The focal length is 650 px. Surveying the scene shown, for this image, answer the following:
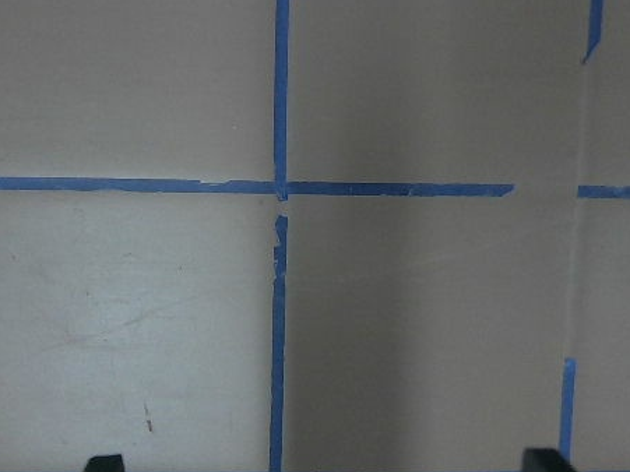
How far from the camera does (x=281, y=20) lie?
0.494 metres

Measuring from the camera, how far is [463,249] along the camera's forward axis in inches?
20.80

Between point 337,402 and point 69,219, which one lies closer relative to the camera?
point 69,219

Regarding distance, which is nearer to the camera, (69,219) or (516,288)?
(69,219)

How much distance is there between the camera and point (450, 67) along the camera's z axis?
1.678 ft

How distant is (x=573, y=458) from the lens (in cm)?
55.8

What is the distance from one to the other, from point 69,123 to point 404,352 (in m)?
0.321

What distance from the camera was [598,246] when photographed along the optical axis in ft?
1.772

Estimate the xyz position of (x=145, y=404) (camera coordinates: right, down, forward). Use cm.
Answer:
(-13.6, 13.6, 51.5)

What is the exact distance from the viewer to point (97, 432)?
0.513 m

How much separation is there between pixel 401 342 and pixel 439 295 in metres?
0.049

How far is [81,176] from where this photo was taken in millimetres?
490

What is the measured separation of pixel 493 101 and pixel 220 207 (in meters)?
0.230

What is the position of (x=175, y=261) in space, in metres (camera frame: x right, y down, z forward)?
(-0.110, 0.020, 0.505)

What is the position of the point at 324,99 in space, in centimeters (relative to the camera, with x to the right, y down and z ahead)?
(0.7, -10.6, 50.4)

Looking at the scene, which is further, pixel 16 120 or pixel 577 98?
pixel 577 98

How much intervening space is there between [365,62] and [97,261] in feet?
0.855

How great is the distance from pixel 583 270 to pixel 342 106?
0.236 m

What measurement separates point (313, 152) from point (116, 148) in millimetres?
153

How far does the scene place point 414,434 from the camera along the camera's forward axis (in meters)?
0.541

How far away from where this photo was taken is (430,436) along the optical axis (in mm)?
542
